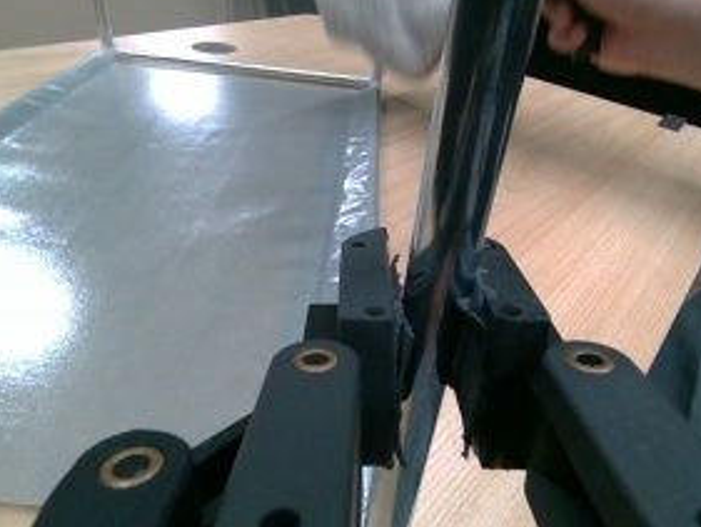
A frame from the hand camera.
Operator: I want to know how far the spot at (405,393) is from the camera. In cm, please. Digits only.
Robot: 9.2
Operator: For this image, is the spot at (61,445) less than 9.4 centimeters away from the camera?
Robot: no
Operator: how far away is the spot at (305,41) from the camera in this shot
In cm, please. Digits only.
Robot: 66.1
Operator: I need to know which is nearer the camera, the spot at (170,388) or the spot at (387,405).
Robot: spot at (387,405)
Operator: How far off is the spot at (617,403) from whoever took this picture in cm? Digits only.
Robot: 6.4
